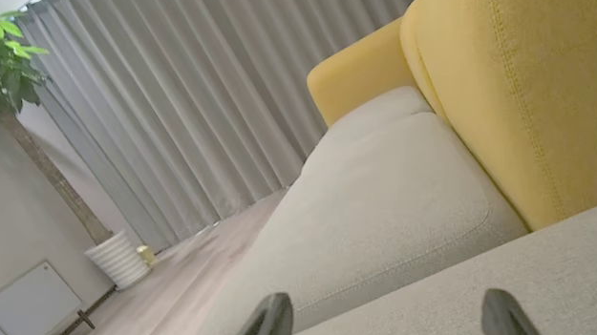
(1) Measured from the camera, is the spot at pixel (112,243) farther than the spot at pixel (532,191)? (Y/N)
Solution: Y
(2) How far is the spot at pixel (179,136) from where the picture was taken (m)?
Solution: approx. 4.21 m
(3) Ranking the spot at pixel (576,275) and the spot at pixel (390,61) by distance from the camera, which comes out farther?
Solution: the spot at pixel (390,61)
(4) Quick one: depth of the spot at pixel (589,318) (m)?
Solution: approx. 0.26 m
(5) How far from the camera would you say the spot at pixel (77,200) is (m)?
Solution: approx. 3.69 m
(6) Taking depth into account, what's the distance between the spot at pixel (77,200) and the spot at pixel (532,191) (m)?
Solution: approx. 3.65 m
